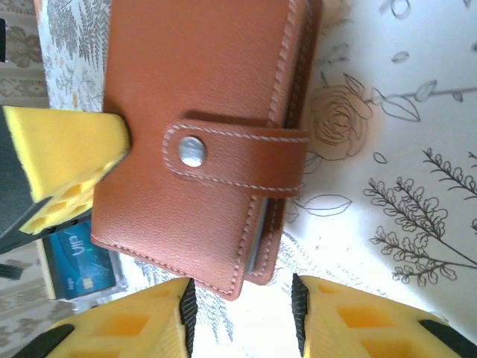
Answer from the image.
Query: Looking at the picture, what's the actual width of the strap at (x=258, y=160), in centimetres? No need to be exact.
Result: 2 cm
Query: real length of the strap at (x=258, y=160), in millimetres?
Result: 48 mm
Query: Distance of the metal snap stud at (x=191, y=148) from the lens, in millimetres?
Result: 96 mm
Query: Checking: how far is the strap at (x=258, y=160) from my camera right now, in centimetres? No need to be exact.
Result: 9 cm
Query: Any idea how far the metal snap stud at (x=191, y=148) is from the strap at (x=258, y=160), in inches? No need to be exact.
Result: 1 in
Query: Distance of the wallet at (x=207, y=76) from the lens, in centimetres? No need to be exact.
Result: 9 cm
